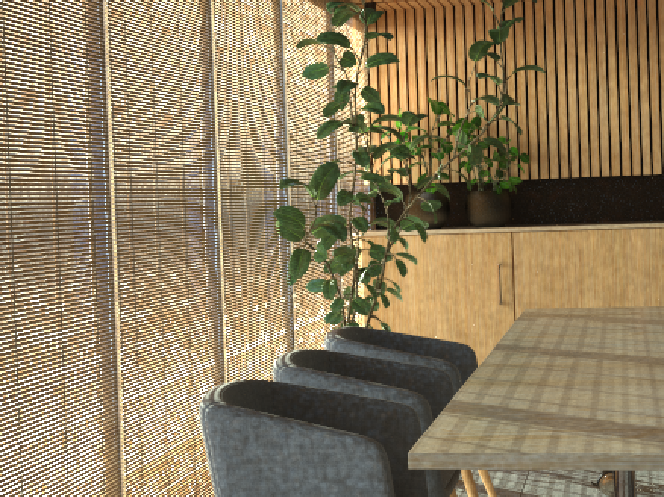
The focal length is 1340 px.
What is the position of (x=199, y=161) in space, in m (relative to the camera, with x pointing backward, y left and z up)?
(-6.82, 0.67, 0.44)

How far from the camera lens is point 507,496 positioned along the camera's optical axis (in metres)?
6.83

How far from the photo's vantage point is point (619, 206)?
10.8m

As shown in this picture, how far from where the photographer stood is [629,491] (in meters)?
3.76

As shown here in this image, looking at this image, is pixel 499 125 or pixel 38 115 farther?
pixel 499 125

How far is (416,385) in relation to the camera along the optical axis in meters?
5.44

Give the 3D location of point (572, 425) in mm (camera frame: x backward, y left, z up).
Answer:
(-3465, -618, -454)

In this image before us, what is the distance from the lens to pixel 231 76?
23.4 ft

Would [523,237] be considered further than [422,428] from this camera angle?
Yes

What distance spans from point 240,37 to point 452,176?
3.92 meters

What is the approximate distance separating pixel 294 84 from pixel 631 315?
3.02 meters

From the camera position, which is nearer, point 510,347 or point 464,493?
point 510,347

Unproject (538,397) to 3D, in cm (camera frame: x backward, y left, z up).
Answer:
(-395, -61, -44)

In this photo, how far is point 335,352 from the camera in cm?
548

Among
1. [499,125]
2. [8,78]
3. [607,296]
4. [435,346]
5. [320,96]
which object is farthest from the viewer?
[499,125]

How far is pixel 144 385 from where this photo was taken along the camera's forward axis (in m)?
5.73

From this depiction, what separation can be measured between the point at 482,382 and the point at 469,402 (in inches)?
16.1

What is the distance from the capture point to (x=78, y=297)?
5053mm

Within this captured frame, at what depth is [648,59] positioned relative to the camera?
35.2ft

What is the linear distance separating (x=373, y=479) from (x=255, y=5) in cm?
428

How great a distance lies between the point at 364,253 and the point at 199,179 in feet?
13.3

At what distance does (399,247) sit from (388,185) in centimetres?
153

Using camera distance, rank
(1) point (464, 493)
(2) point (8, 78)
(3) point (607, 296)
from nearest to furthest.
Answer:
1. (2) point (8, 78)
2. (1) point (464, 493)
3. (3) point (607, 296)
